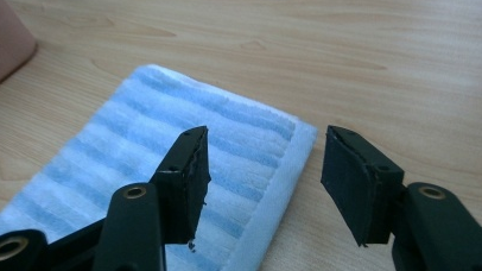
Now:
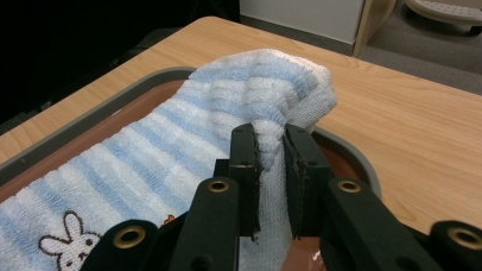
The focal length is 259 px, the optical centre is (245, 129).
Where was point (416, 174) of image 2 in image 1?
[130, 0]
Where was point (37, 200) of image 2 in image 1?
out of view
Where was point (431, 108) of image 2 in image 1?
out of view
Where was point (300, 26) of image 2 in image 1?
out of view
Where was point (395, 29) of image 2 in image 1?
out of view
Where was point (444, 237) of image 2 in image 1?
on the gripper
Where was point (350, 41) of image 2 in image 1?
out of view
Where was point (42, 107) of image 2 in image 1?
out of view
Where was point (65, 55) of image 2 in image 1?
out of view
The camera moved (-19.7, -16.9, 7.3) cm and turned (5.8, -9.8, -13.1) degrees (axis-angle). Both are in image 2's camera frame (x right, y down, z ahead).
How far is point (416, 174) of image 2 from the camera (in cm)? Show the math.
In image 1: (130, 0)
Lens distortion: small
Corrected for the turn = (130, 0) rotated by (-5.8, 9.8, 13.1) degrees = (209, 21)
Shift in x = 209 - 416 = -207 px
Pixels from centre = 209 - 245 = -36 px
Depth = (focal length * move right - pixels from centre * move ahead) / shift = (259 * (-19.7) - (-36) * 7.3) / (-207) = (-5102.3 - (-262.8)) / (-207) = -4839.5 / (-207) = 23.4 cm
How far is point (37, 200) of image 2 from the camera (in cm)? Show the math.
In image 1: out of view, so can't triangulate
Depth by eye: about 10.0 cm
